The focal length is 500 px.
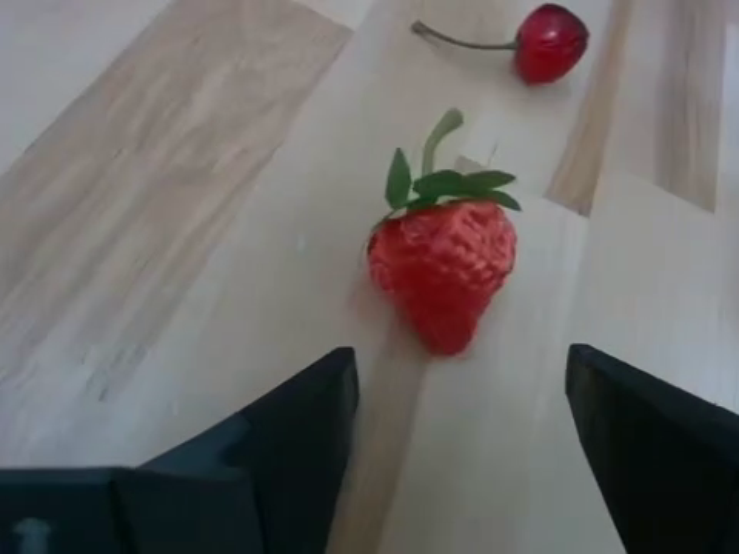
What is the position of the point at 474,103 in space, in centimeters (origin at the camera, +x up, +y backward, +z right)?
(5.4, -15.2, 3.3)

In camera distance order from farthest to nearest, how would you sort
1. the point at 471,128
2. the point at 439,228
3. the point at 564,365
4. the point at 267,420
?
1. the point at 471,128
2. the point at 564,365
3. the point at 439,228
4. the point at 267,420

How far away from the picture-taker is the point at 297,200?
0.416 feet

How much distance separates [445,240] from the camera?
0.319 ft

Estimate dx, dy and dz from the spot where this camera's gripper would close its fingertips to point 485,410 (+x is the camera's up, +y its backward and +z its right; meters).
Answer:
(-0.011, -0.007, 0.008)

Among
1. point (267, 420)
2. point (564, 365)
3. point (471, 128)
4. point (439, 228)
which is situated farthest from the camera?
point (471, 128)

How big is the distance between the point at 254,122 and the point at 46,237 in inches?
2.16

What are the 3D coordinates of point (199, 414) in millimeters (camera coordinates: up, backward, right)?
(-28, -103, -34)

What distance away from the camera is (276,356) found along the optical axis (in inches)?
4.36

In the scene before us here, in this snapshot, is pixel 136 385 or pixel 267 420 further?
pixel 136 385

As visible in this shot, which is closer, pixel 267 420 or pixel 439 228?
pixel 267 420

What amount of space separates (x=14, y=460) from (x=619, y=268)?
0.148m

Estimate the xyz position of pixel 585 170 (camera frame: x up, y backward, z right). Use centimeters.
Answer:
(3.4, -15.1, 6.8)

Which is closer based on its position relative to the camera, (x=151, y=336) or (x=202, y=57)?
(x=151, y=336)

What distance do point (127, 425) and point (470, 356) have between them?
0.245 feet

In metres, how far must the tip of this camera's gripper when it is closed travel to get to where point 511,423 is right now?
0.022

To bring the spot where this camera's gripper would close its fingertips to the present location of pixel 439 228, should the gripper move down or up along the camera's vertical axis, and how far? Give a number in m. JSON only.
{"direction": "up", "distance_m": 0.030}

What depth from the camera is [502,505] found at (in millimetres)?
107

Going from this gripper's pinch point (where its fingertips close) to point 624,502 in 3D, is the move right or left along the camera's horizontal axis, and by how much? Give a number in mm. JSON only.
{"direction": "right", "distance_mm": 23}

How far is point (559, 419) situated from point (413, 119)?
92mm

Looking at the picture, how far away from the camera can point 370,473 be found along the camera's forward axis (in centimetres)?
10.5

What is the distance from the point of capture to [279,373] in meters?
0.109

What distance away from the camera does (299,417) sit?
7.3cm

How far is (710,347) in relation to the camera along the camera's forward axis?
13.5cm

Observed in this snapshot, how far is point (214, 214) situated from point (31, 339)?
0.145ft

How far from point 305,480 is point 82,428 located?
2.00 inches

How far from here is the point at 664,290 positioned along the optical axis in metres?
0.140
